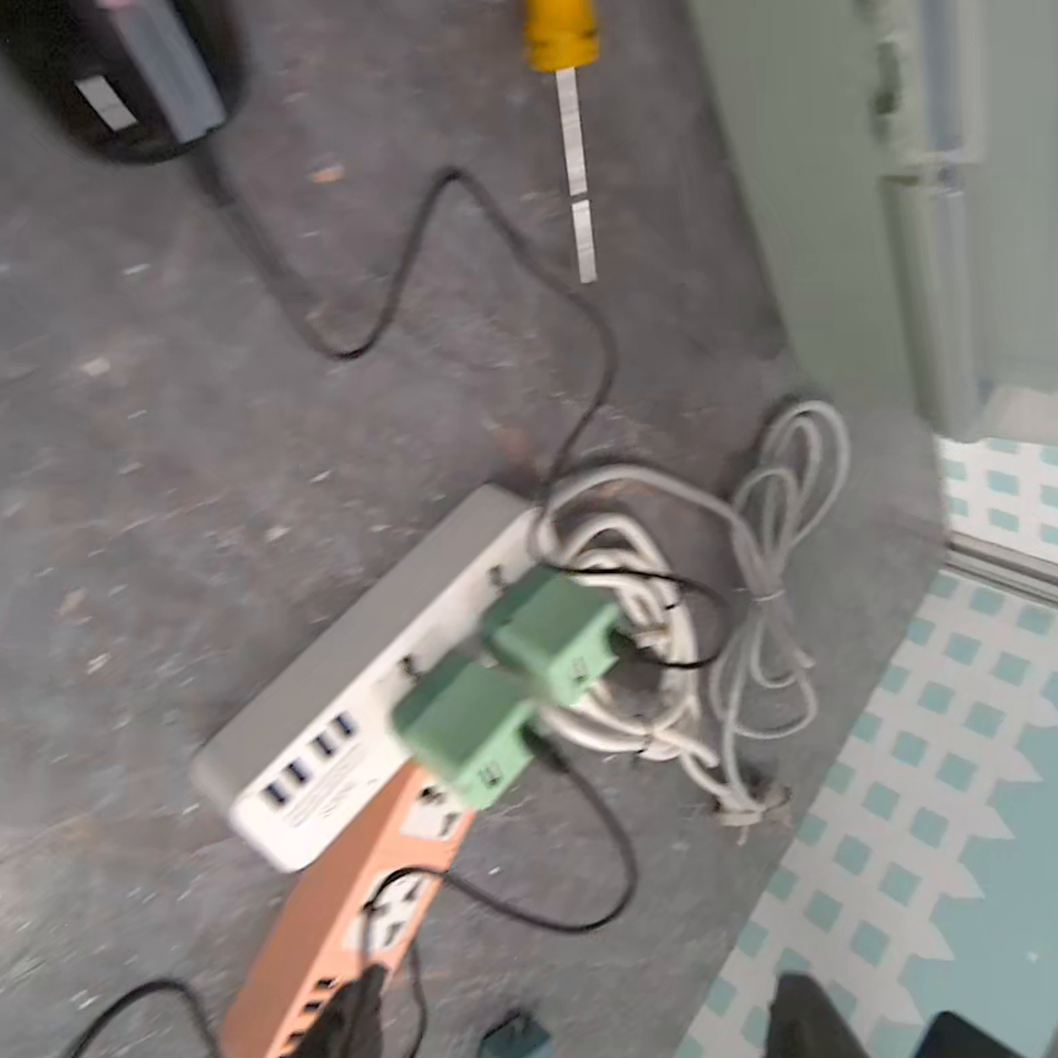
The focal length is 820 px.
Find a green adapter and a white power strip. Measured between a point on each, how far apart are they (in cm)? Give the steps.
Green adapter: at (548, 630), depth ≈ 31.9 cm
White power strip: at (302, 757), depth ≈ 29.0 cm
Difference across the image ≈ 9.5 cm
Depth difference = 31.9 − 29.0 = 2.9 cm
Total distance = √(difference across the image² + depth difference²) = √(9.5² + 2.9²) = 9.9 cm
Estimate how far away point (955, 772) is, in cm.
83.4
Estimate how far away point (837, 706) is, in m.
0.774
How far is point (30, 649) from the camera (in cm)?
24.2
